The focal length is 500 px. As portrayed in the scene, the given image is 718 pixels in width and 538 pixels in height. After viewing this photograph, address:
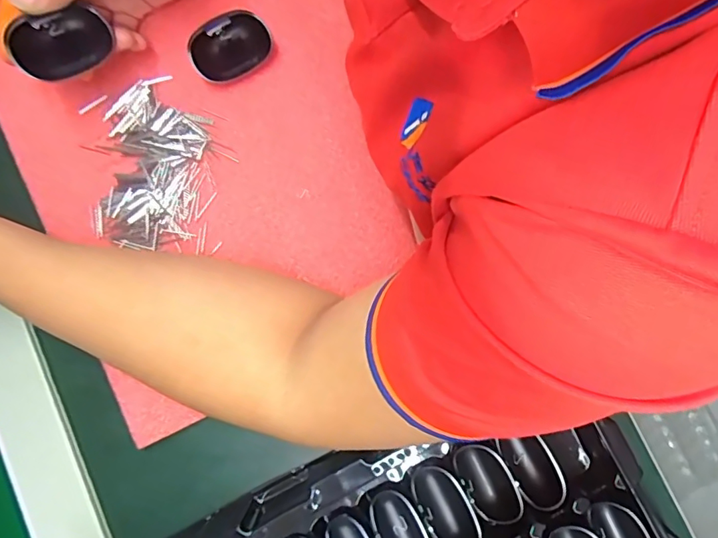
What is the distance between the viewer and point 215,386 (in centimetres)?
28.5

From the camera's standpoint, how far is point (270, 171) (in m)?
0.375

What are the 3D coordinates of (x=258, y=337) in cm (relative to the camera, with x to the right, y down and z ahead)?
(-5.3, 3.8, 29.1)

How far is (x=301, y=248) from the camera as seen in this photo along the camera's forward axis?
364mm

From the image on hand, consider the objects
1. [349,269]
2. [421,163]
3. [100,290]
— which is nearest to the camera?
[421,163]

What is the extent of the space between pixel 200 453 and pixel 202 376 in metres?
0.099

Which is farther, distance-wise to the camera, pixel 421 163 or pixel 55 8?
pixel 55 8

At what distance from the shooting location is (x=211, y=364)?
0.940ft

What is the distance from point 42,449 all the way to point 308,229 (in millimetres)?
225

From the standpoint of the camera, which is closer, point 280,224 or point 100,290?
point 100,290

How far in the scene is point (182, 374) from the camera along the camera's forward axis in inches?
11.43

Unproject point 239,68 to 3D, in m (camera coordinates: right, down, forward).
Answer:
(-0.083, -0.146, 0.384)

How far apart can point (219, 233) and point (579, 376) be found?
0.931ft

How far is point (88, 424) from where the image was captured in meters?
0.364

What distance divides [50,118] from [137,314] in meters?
0.181

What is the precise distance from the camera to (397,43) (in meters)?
0.265

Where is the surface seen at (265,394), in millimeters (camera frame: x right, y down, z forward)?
(-48, 68, 279)

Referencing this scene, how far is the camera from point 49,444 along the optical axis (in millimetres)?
367

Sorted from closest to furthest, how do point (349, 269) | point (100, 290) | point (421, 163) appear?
point (421, 163) → point (100, 290) → point (349, 269)

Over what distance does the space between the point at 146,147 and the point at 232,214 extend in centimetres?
7.9

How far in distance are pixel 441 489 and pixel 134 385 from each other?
214 millimetres

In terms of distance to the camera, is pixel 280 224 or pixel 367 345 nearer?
pixel 367 345

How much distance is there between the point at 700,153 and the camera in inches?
4.04
